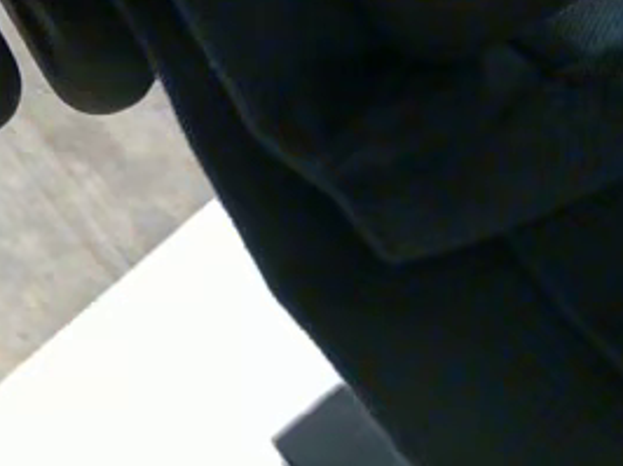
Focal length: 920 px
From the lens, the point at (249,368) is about 0.475 m away.
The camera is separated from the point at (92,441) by 0.507 m.
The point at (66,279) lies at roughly 0.676 m from the camera.
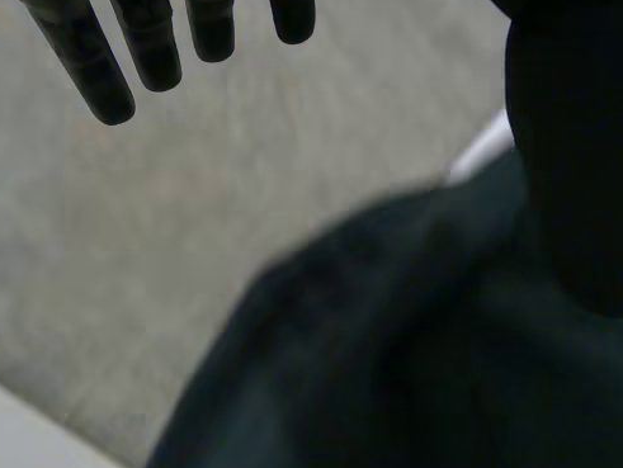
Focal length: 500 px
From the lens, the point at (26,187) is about 0.471 m away.
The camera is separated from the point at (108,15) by 0.471 m.
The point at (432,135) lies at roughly 0.589 m from the camera.
